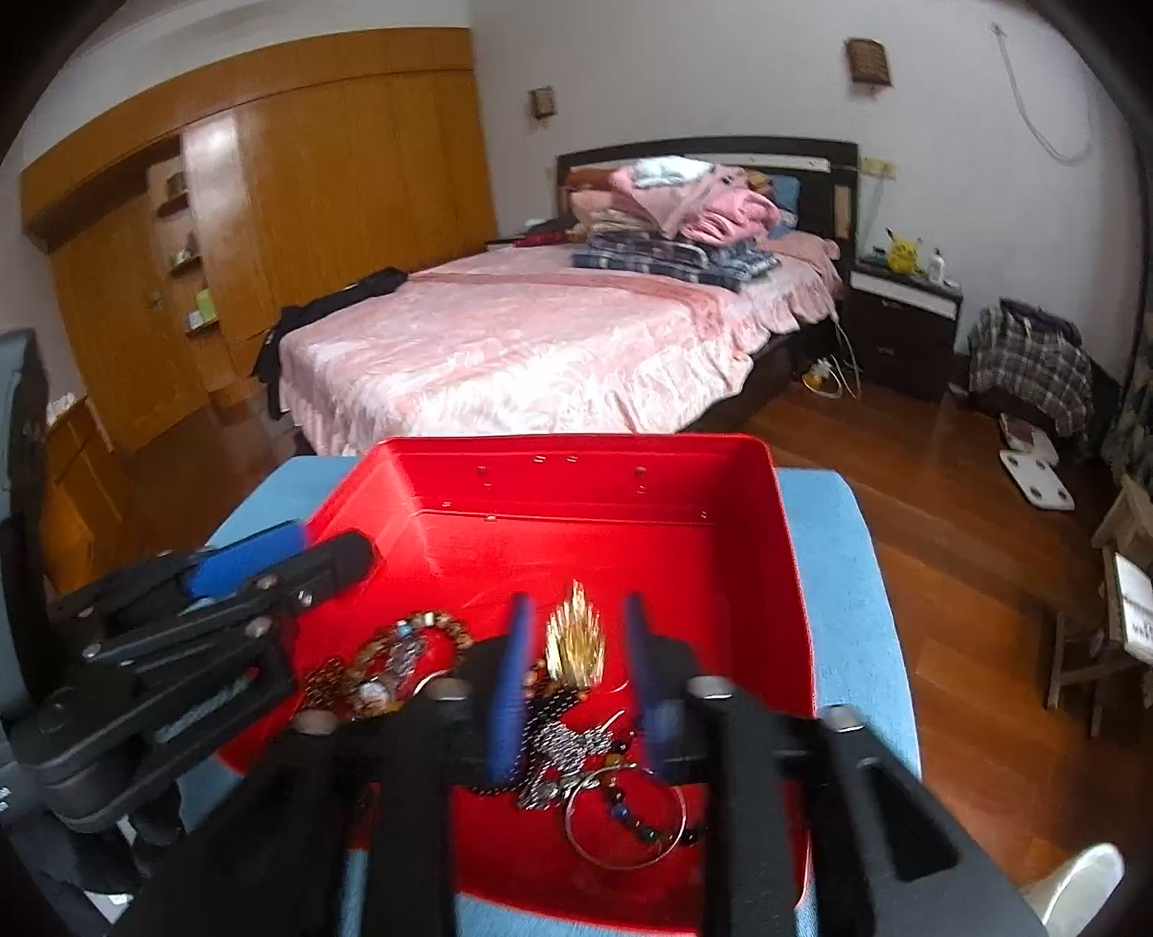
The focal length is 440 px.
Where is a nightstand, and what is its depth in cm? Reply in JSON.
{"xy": [898, 323], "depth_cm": 129.1}
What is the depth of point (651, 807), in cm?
14.8
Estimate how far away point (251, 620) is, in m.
0.081
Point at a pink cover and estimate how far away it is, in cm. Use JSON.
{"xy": [498, 343], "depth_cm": 77.4}
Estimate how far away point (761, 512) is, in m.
0.205
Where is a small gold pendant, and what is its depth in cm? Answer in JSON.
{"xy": [574, 638], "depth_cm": 12.5}
